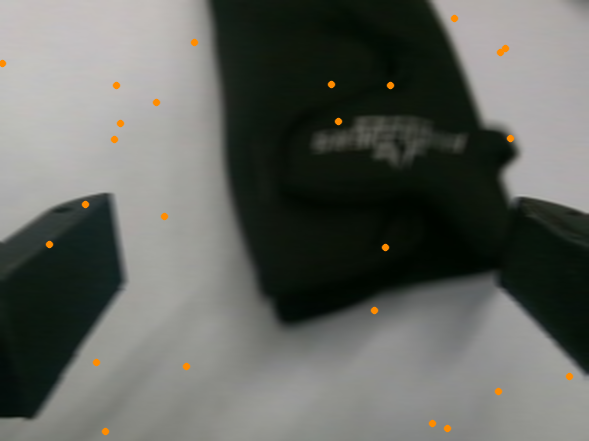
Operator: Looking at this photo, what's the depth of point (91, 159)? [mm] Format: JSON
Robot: {"answer_mm": 156}
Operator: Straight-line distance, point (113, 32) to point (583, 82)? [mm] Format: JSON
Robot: {"answer_mm": 233}
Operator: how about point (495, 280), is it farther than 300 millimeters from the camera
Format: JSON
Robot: {"answer": false}
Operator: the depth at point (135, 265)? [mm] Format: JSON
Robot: {"answer_mm": 141}
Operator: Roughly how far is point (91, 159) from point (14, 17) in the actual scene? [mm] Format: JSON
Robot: {"answer_mm": 90}
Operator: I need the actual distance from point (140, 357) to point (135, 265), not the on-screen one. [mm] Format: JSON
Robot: {"answer_mm": 32}
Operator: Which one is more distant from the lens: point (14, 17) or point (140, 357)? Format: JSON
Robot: {"answer": "point (14, 17)"}
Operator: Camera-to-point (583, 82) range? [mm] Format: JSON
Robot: {"answer_mm": 204}
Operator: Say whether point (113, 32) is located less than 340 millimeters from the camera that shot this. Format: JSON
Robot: {"answer": true}
